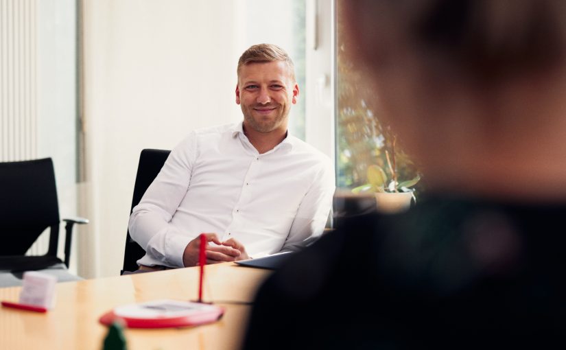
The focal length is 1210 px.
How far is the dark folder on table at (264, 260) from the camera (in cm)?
253.0
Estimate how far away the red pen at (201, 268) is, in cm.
193.7
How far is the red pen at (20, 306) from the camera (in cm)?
203.2
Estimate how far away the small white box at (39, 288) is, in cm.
204.3
